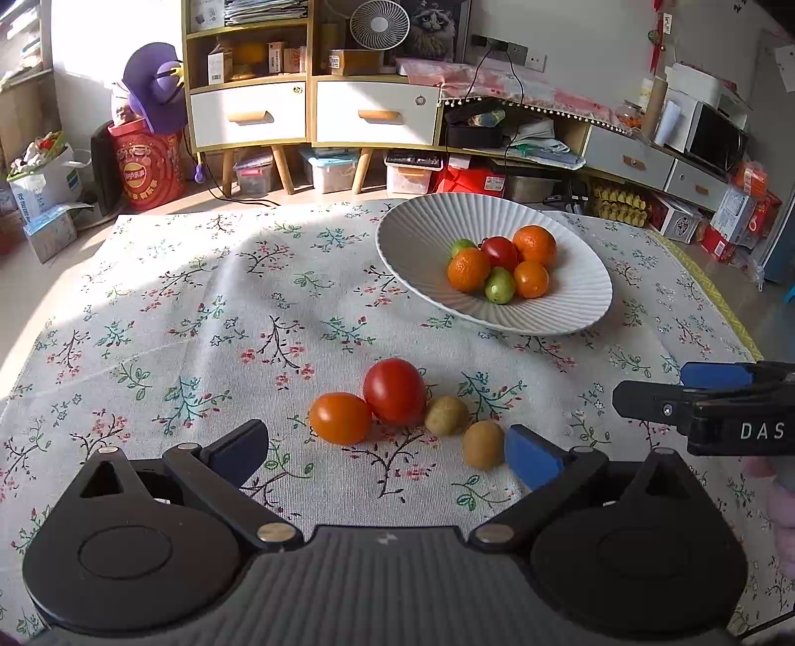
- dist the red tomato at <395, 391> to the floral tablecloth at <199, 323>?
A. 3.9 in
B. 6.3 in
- B. 6.3 in
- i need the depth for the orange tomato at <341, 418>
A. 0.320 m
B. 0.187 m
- B. 0.187 m
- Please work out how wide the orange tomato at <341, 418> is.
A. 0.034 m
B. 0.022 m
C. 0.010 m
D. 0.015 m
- A. 0.034 m
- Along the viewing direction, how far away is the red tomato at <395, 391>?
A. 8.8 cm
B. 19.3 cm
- B. 19.3 cm
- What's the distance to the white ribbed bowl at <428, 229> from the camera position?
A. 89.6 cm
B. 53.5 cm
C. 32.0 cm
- C. 32.0 cm
